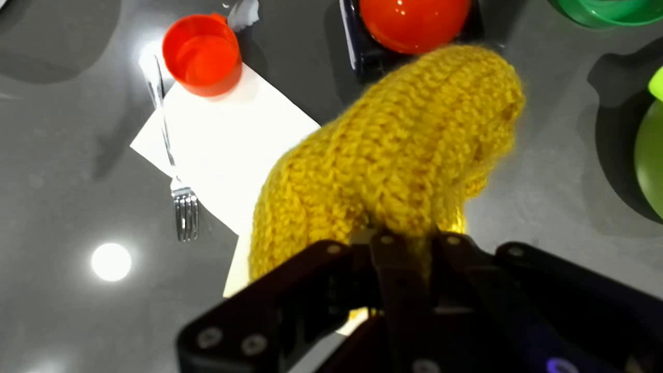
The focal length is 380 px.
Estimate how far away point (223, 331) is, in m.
0.09
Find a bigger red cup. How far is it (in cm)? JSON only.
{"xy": [201, 47], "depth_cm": 40.5}
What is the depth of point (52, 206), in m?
0.44
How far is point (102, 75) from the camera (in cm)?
42.3
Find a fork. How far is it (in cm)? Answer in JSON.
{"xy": [185, 200], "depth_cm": 42.6}
